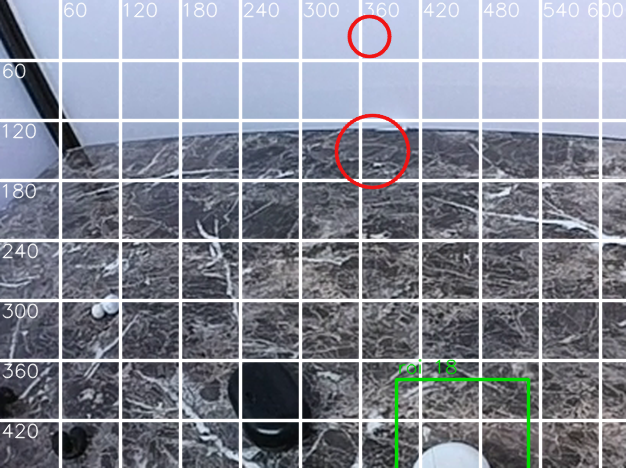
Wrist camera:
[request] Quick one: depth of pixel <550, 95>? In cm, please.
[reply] Approximately 46.1 centimeters
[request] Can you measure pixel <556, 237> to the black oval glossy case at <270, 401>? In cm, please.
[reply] Approximately 22.8 centimeters
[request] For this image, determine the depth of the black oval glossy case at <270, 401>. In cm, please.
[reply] Approximately 28.2 centimeters
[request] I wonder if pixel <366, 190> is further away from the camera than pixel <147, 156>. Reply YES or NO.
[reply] NO
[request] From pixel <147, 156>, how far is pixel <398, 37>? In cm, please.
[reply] Approximately 37.1 centimeters
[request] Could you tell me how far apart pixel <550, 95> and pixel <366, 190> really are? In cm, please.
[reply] Approximately 20.5 centimeters
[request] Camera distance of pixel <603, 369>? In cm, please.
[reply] Approximately 25.6 centimeters
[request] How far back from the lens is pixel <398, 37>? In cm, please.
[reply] Approximately 50.0 centimeters
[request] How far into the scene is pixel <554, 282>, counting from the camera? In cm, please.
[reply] Approximately 31.7 centimeters
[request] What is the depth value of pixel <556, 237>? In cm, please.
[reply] Approximately 34.8 centimeters
